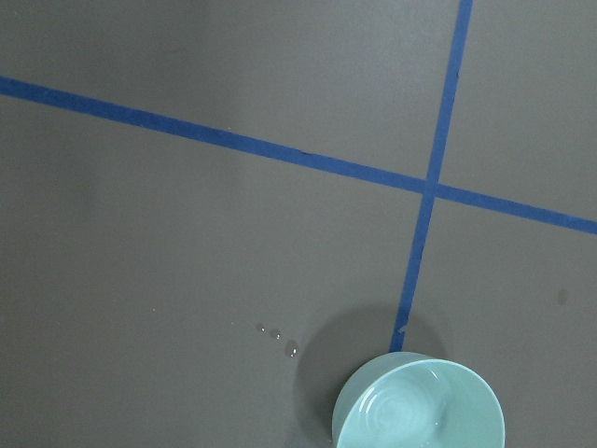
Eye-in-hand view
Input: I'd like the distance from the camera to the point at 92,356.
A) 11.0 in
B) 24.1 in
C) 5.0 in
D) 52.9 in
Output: A) 11.0 in
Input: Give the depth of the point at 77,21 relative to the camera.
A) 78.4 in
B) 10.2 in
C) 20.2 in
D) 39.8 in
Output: B) 10.2 in
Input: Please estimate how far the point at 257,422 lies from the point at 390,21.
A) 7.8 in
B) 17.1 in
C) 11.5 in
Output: C) 11.5 in
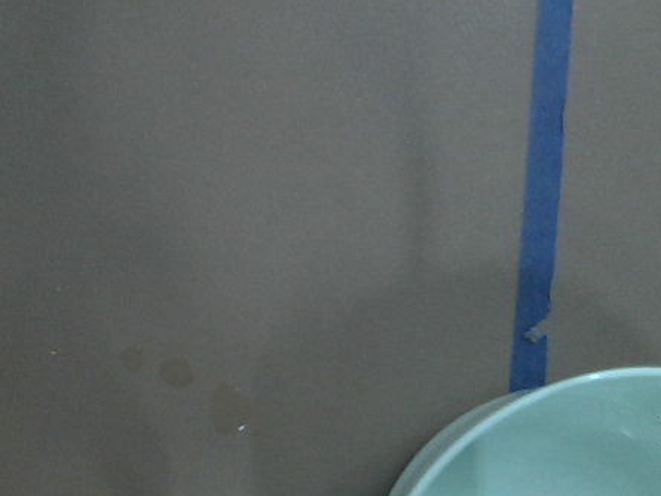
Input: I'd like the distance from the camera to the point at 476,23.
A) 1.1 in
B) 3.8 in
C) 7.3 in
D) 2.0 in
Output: C) 7.3 in
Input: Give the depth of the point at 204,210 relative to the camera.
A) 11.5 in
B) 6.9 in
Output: B) 6.9 in
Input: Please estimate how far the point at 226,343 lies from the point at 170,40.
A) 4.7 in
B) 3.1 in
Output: B) 3.1 in
